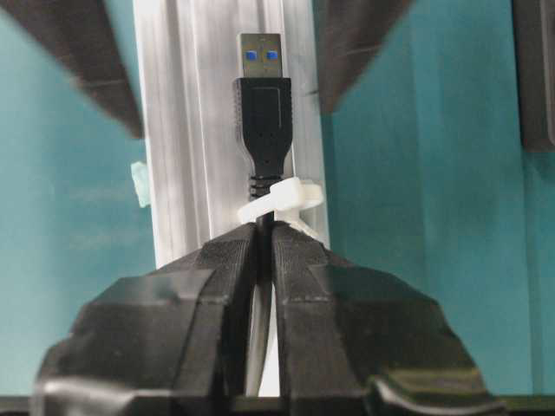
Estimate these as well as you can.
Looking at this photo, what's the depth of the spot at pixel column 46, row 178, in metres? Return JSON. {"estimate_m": 0.211}
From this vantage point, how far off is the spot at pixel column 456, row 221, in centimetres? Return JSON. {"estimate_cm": 22.6}
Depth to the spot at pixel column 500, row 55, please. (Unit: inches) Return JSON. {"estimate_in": 8.9}
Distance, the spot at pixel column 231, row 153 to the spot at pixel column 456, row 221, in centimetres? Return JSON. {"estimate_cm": 9.7}
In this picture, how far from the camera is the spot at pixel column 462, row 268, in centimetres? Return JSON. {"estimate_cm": 22.8}
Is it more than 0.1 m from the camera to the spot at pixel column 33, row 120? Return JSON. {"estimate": true}
